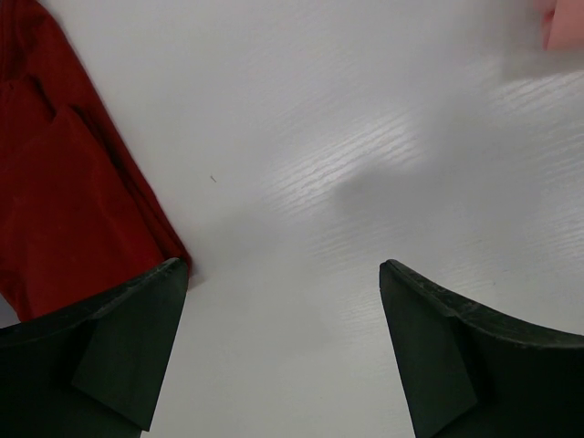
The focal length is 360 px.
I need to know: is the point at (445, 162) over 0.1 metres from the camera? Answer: Yes
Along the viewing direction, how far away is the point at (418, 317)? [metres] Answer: 0.101 metres
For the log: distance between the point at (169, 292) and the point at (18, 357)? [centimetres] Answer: 7.0 centimetres
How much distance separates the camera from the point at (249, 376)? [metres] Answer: 0.319 metres
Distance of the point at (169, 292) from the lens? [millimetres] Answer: 131 millimetres
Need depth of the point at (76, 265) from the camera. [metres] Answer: 0.318 metres
